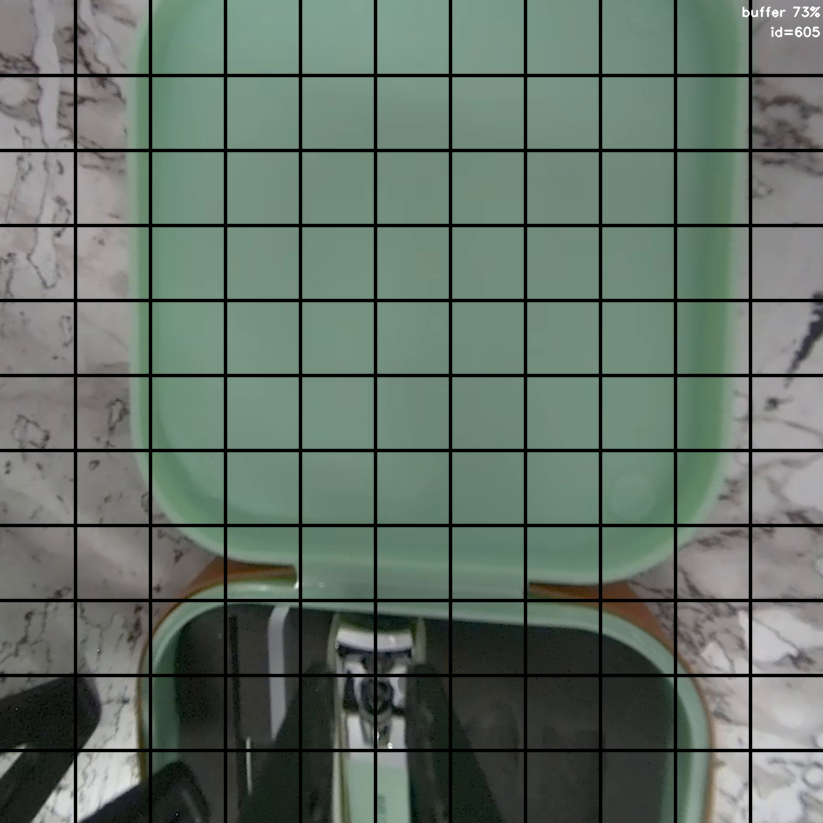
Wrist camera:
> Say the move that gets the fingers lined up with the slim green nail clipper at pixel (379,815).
0.1 centimeters right and 3.2 centimeters down, then it's aligned.
